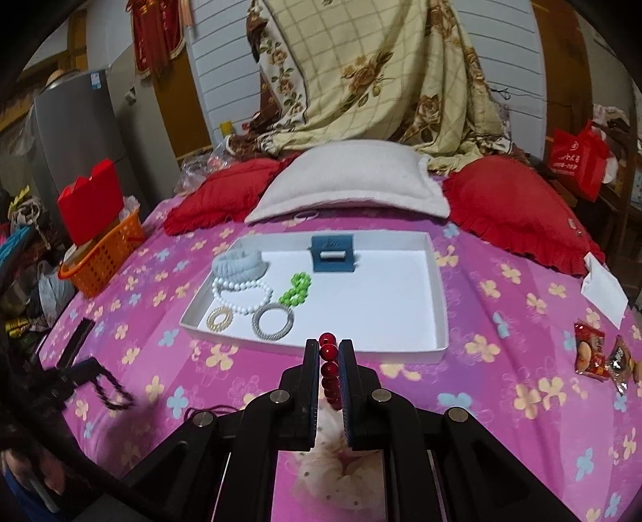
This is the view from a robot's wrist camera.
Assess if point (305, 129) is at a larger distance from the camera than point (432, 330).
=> Yes.
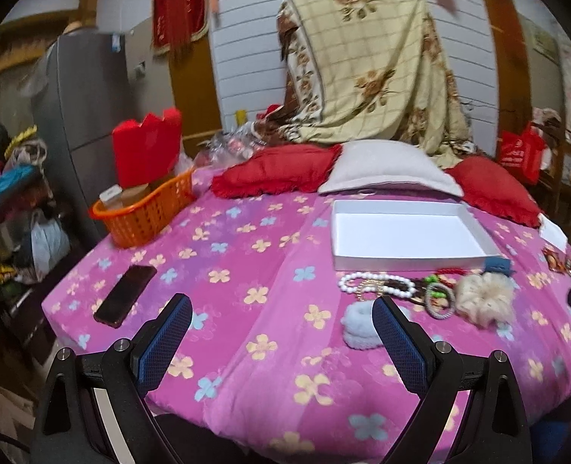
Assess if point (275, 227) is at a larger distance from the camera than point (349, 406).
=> Yes.
